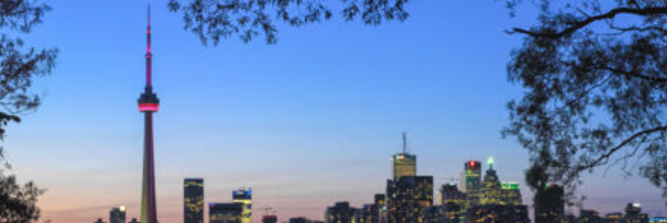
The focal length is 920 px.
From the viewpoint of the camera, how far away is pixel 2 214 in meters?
12.5

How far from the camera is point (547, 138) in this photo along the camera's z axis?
12.3 meters

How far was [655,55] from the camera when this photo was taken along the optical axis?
11418mm

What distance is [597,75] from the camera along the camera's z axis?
1167 centimetres

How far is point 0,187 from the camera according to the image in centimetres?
1283

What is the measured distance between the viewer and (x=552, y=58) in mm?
11861

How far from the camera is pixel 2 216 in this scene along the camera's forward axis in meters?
12.6

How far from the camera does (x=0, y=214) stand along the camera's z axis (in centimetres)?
1254

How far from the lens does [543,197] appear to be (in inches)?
503
